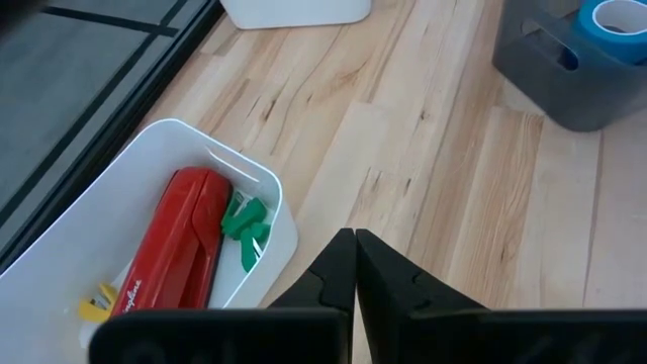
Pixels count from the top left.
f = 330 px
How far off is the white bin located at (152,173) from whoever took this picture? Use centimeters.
around 27.1 cm

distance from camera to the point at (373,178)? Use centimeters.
around 29.2 cm

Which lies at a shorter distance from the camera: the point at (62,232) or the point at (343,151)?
the point at (62,232)

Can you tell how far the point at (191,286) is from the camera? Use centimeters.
around 24.8 cm

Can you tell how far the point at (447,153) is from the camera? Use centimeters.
around 29.1 cm

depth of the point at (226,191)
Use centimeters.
around 28.5 cm

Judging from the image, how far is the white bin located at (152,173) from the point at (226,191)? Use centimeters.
around 6.2 cm

